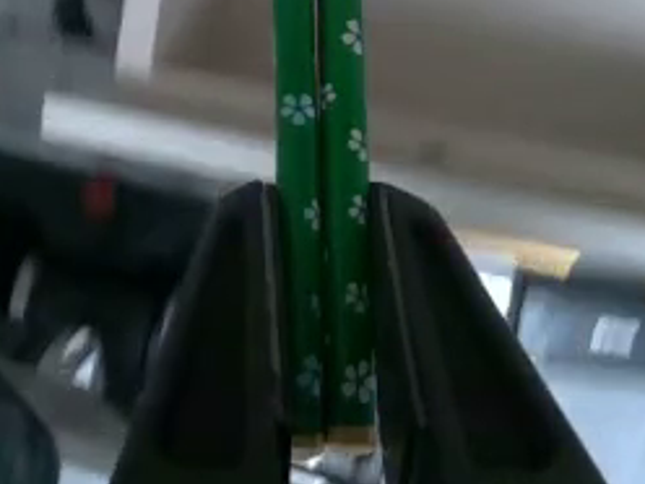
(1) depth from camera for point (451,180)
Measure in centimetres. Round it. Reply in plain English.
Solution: Measured from the camera, point (451,180) is 38 centimetres away.
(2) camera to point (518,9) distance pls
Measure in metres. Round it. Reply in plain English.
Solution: The estimated depth of point (518,9) from the camera is 0.51 metres.
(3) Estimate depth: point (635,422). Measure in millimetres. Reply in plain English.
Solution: Relative to the camera, point (635,422) sits at a depth of 891 millimetres.
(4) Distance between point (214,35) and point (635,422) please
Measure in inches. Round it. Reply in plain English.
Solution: distance from point (214,35) to point (635,422) is roughly 25 inches
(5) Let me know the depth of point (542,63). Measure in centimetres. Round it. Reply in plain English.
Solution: Along the camera's viewing axis, point (542,63) is 52 centimetres out.
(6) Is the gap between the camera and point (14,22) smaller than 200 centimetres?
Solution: yes
